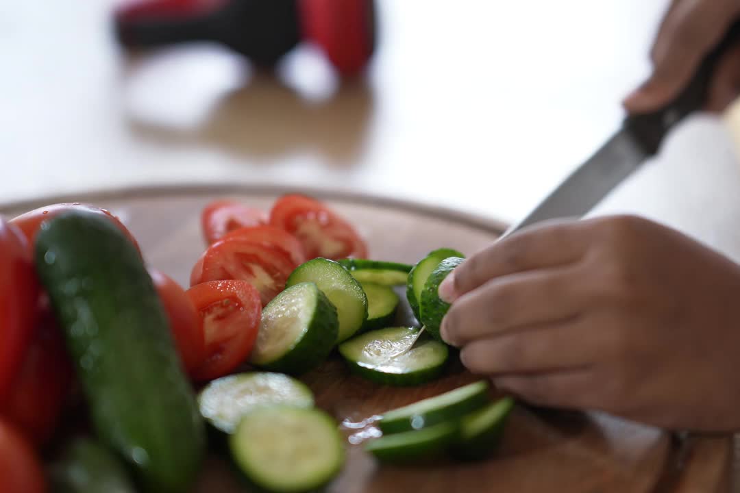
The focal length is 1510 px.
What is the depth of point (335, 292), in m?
0.58
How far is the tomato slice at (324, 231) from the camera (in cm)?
65.9
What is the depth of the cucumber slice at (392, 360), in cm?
56.3
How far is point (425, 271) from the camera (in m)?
0.58
